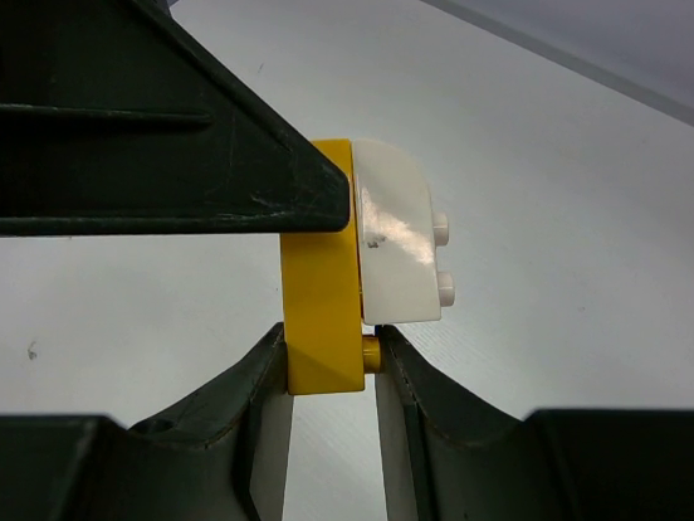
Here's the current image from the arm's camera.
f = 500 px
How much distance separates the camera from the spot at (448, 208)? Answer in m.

roughly 0.448 m

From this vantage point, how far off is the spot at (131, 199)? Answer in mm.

roughly 101 mm

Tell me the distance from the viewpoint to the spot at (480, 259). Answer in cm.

roughly 42.1 cm

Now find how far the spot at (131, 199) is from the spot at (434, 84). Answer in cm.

roughly 47.0 cm

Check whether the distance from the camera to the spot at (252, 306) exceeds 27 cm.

yes

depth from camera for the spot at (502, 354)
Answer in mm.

roughly 382 mm

